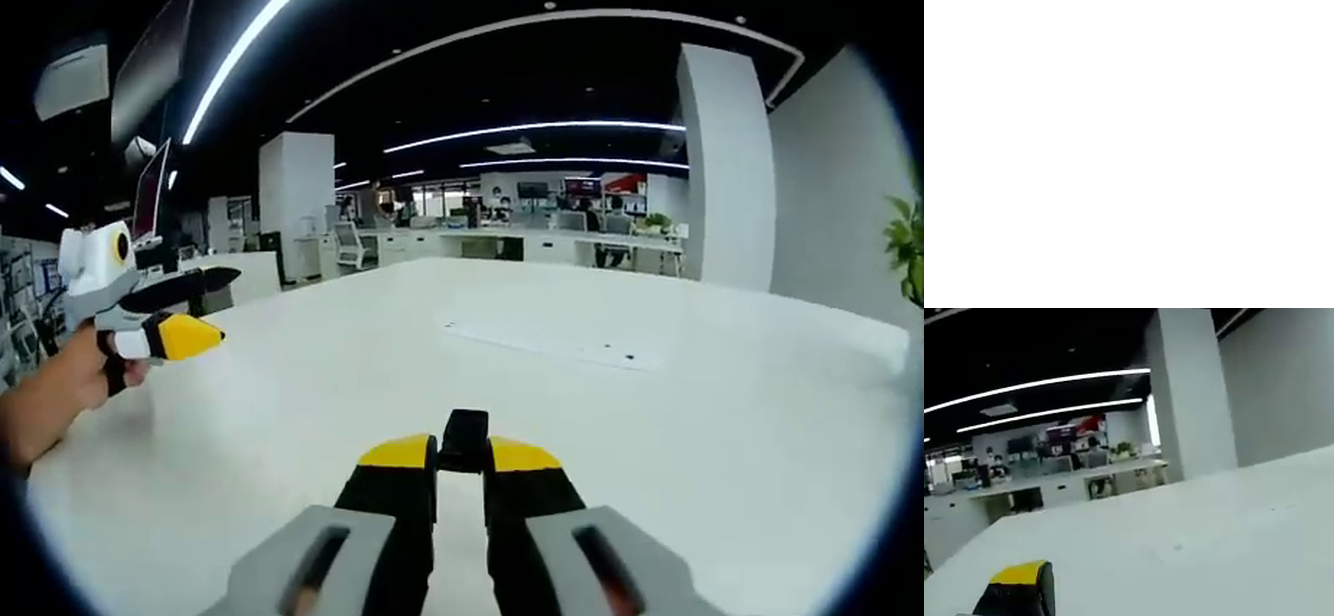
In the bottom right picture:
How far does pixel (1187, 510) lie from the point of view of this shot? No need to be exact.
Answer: 0.56 m.
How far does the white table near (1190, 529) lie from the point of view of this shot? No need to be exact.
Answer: 0.44 m.
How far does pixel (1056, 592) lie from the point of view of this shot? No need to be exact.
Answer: 0.30 m.
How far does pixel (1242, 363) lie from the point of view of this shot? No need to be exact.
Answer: 3.20 m.
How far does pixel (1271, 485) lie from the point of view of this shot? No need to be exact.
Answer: 0.59 m.
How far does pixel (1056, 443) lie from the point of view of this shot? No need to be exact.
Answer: 4.72 m.
